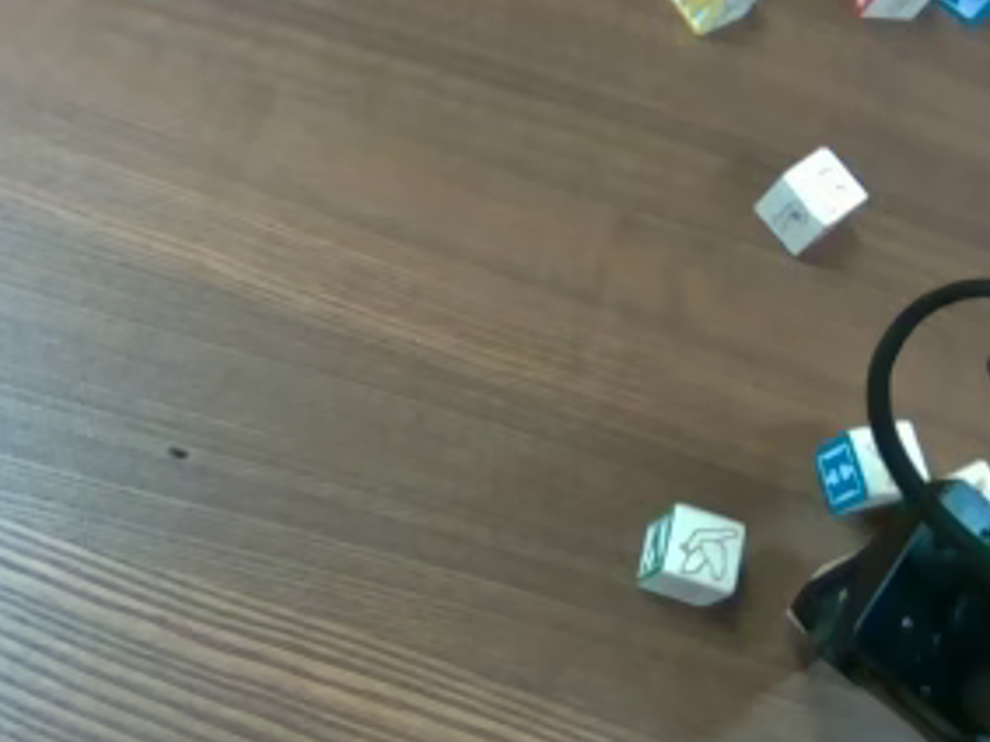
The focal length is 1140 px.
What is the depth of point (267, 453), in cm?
45.1
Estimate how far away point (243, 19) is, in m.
0.50
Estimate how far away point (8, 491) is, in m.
0.43
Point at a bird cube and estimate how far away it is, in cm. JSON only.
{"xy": [690, 547], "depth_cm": 44.0}
